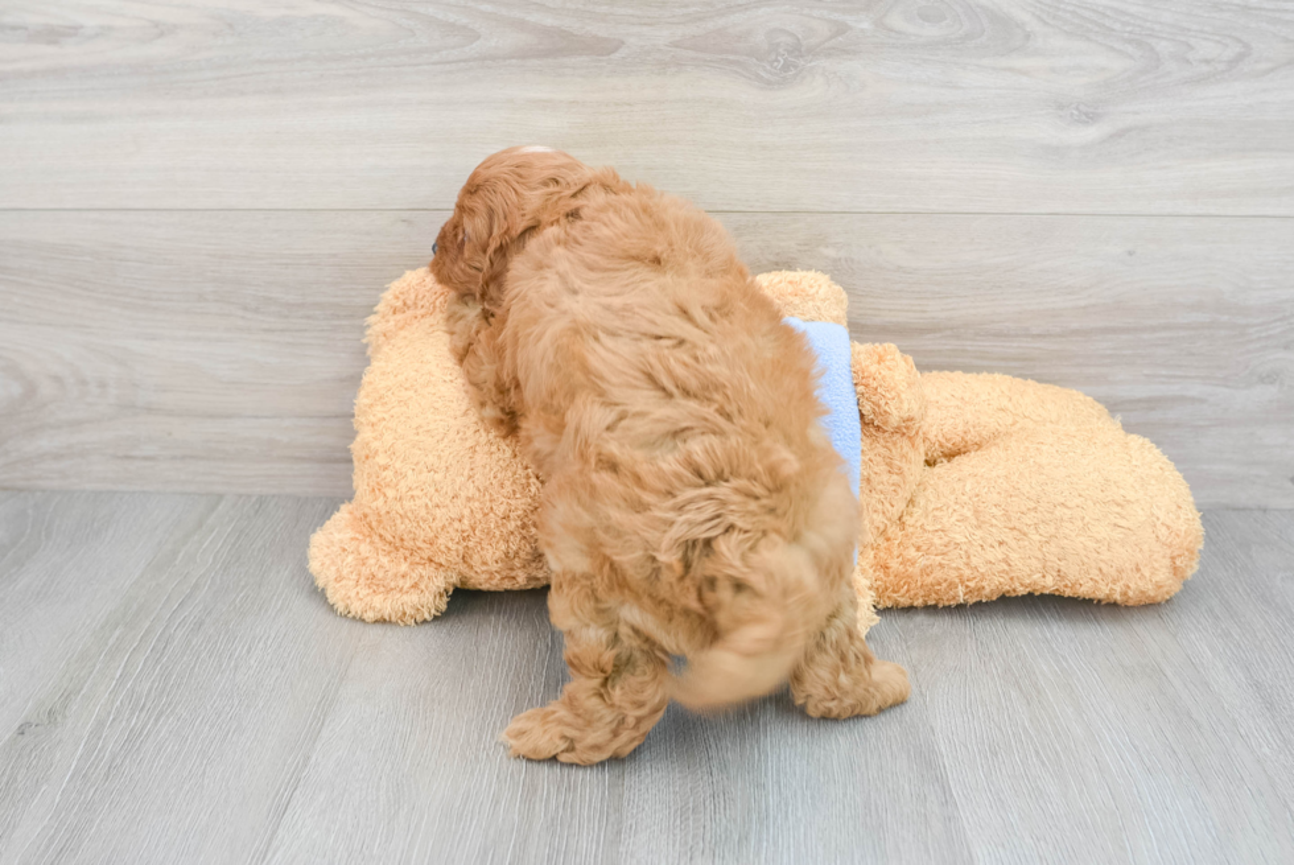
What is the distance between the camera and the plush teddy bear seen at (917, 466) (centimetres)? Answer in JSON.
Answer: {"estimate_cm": 63.4}
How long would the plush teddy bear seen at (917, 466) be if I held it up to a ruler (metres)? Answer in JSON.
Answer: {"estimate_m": 0.459}
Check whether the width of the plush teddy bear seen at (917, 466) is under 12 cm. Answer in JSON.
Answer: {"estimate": false}
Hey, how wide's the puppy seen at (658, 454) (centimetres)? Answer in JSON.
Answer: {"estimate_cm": 12.6}
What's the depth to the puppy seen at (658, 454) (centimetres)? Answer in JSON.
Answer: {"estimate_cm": 47.5}
